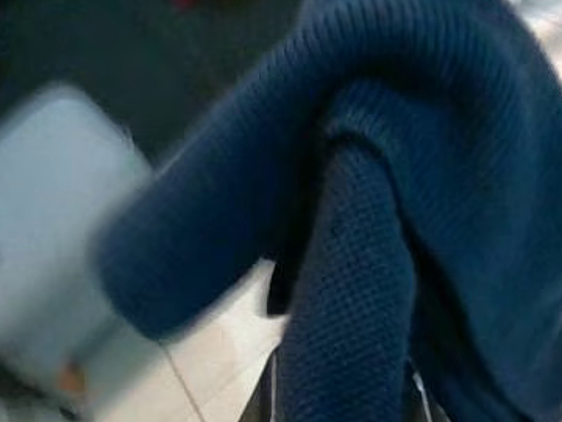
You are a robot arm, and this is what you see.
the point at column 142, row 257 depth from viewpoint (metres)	0.088
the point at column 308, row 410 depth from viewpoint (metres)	0.067
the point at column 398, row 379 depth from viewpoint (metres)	0.070
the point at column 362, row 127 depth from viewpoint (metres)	0.074
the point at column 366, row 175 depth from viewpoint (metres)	0.074
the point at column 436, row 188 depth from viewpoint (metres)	0.081
